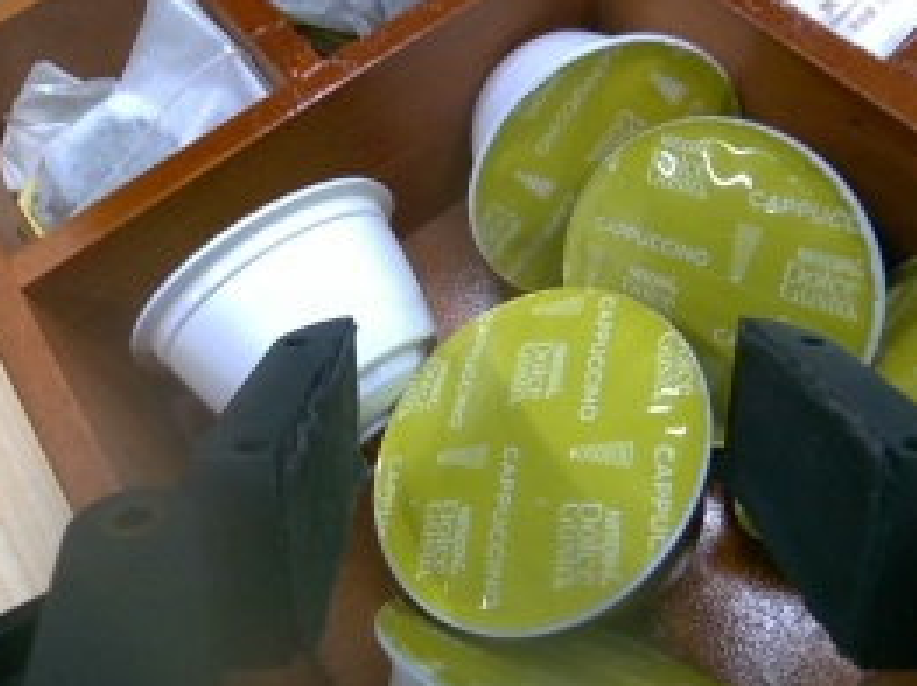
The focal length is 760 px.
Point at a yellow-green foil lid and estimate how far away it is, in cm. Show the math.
Location: (544, 460)
Edge pixels: (460, 628), (625, 299)
Span in pixels = √((625 - 460)² + (628 - 299)²) = 368 px
Real span ≈ 5.2 cm
Depth = focal length · real span / span in pixels = 760 · 5.2 / 368 = 10.7 cm
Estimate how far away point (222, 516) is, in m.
0.069
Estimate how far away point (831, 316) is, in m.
0.108
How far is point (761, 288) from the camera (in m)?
0.113
